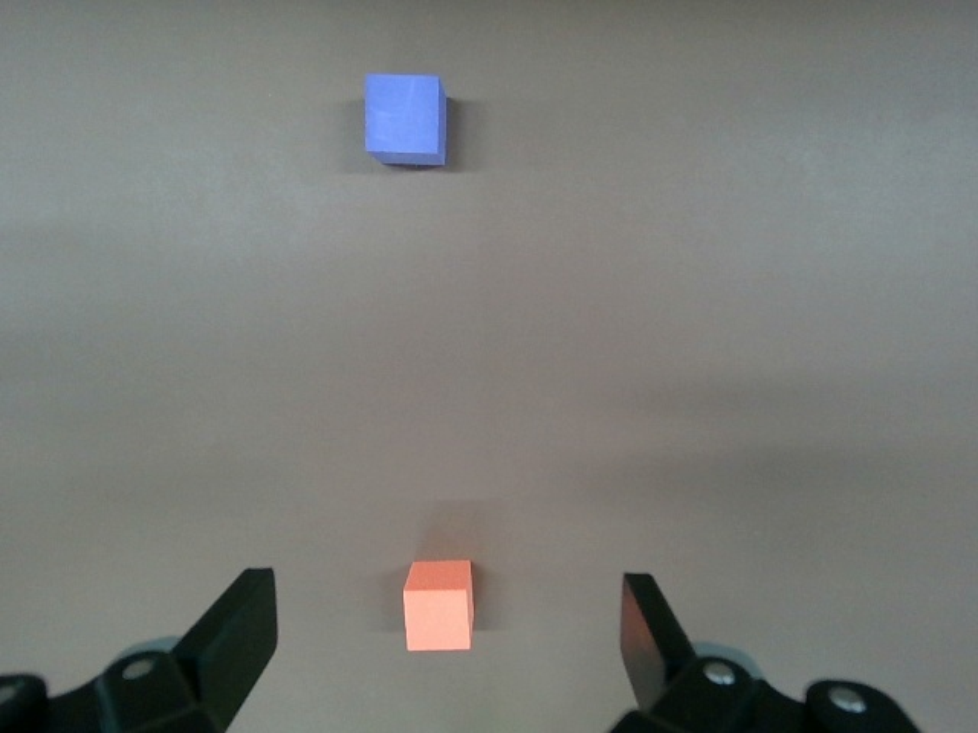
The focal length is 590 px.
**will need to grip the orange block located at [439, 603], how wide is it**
approximately 0.064 m

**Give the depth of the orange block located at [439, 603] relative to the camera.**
approximately 0.552 m

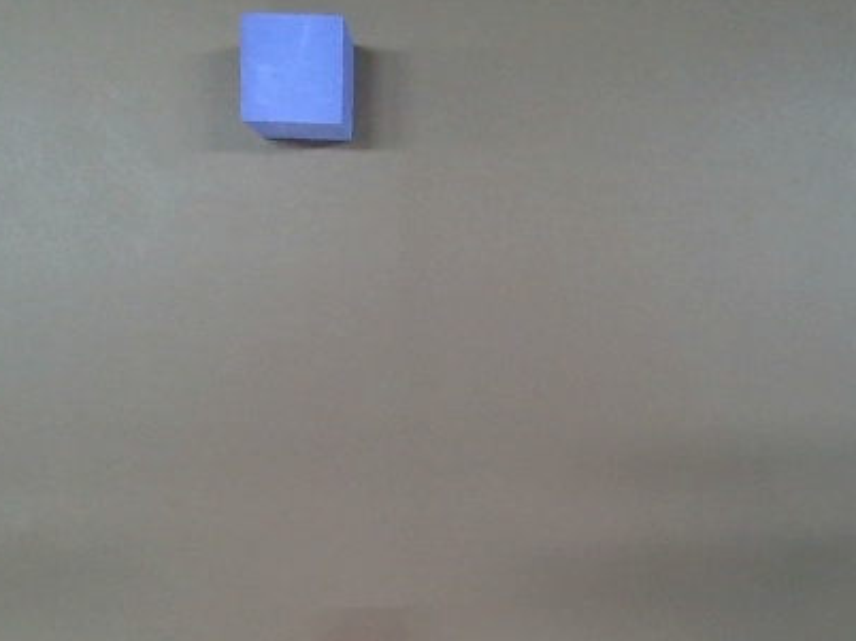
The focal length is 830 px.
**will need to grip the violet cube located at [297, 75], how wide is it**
approximately 0.067 m

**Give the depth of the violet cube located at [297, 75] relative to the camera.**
approximately 0.477 m

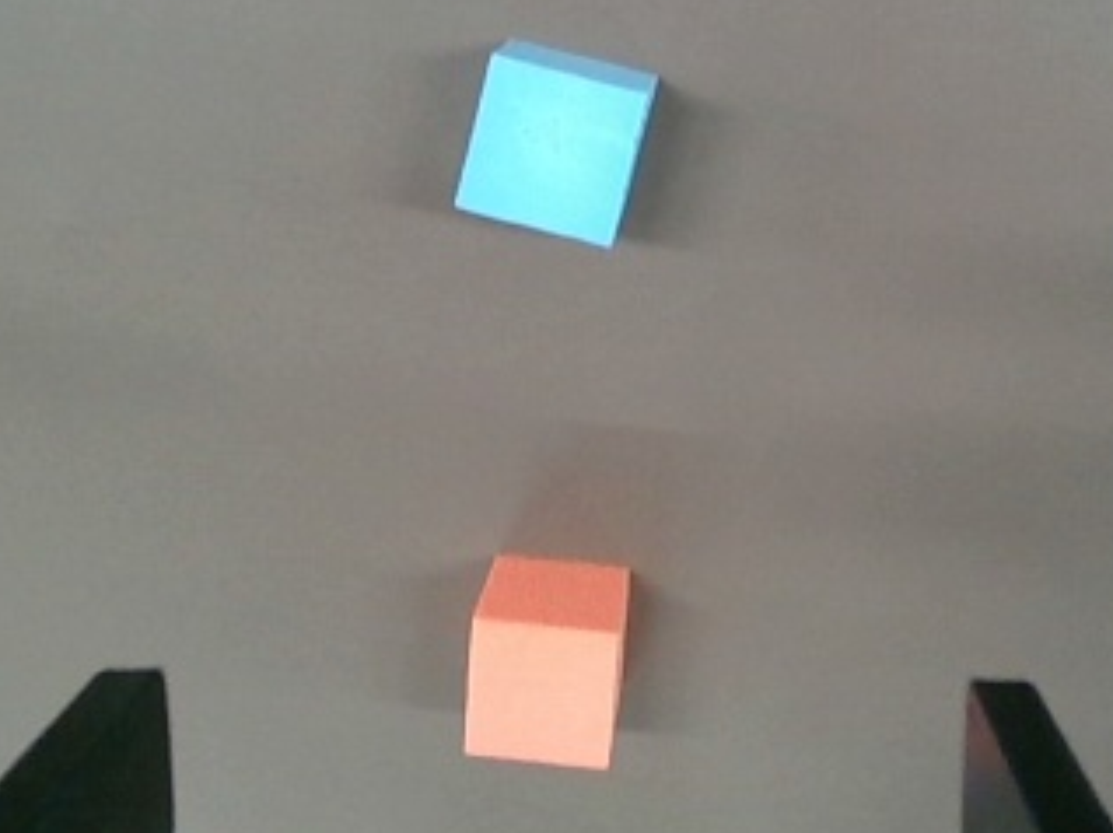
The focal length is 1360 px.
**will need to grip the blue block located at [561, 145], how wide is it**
approximately 0.062 m

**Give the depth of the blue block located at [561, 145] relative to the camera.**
approximately 0.499 m

